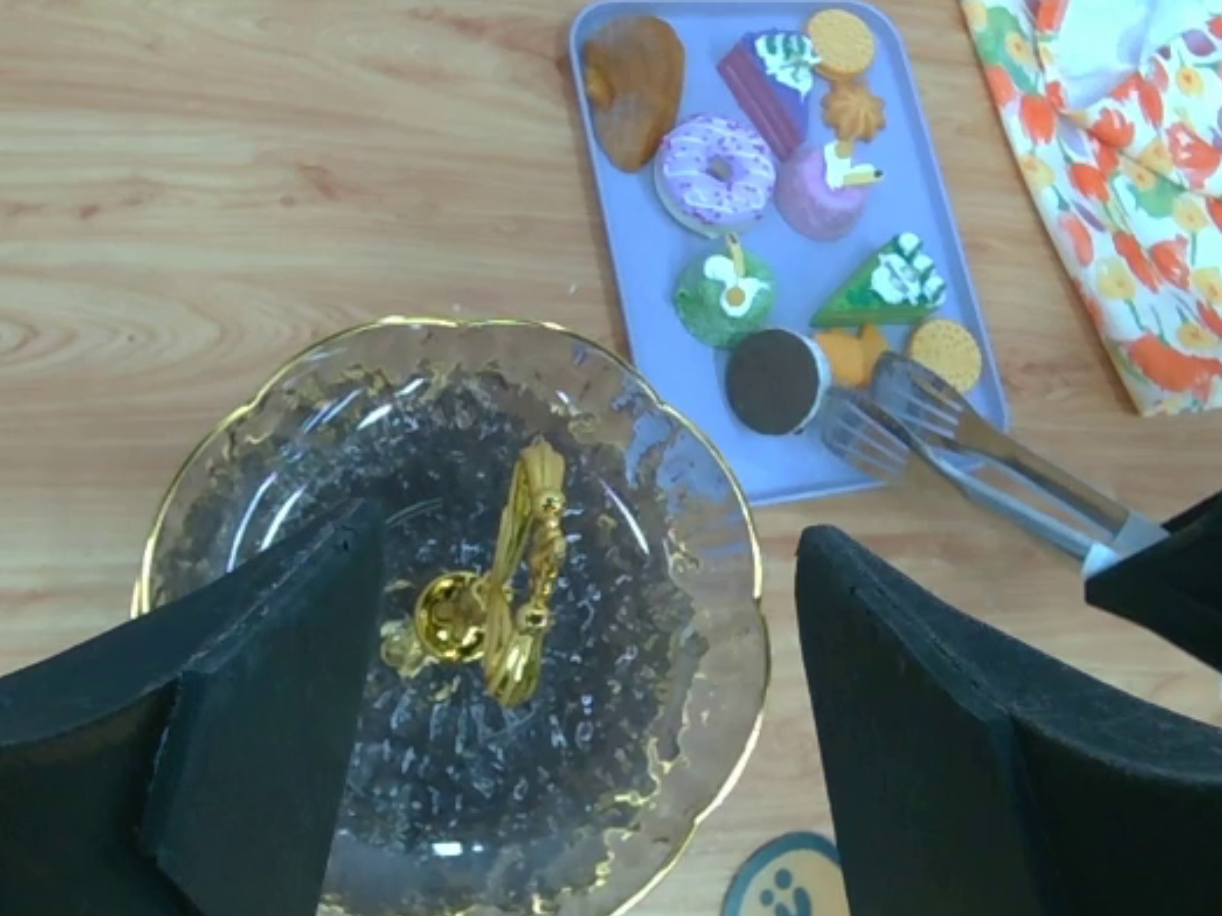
Suppose the image is mirrored top-to-bottom; is the dark round biscuit then positioned lower in it than the purple donut?
Answer:
No
Trimming the picture strip by strip from its top, does the dark round biscuit survive longer than the purple donut?
Answer:
Yes
